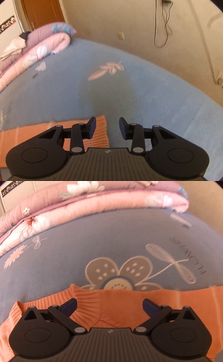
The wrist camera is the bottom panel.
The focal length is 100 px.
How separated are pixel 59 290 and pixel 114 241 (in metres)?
0.178

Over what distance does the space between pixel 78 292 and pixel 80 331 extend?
0.113m

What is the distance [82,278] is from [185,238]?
33.0 cm

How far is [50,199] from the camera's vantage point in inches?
11.55

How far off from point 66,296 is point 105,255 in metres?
0.126

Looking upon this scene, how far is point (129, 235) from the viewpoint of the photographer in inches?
10.78

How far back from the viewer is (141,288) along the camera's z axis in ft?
0.573

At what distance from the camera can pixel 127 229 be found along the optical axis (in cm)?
29.5

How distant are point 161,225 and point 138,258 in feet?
0.690

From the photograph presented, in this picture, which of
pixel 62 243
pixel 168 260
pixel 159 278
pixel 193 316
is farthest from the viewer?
pixel 62 243

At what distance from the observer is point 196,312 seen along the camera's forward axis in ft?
0.407

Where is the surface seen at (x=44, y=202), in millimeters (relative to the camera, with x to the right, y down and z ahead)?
(-282, -307, 291)

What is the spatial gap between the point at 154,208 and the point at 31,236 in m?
0.641

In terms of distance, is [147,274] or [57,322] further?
[147,274]

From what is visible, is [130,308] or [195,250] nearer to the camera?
[130,308]

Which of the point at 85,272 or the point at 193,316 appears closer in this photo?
the point at 193,316

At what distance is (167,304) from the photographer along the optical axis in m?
0.142

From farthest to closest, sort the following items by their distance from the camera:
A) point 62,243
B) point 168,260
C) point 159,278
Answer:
point 62,243
point 168,260
point 159,278

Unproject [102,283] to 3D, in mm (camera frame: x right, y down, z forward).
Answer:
(-15, 15, 191)

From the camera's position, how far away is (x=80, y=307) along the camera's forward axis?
0.154m

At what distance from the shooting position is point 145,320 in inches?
5.32

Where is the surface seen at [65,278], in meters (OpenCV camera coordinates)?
(-0.094, 0.008, 0.204)

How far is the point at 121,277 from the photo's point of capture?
0.195 meters
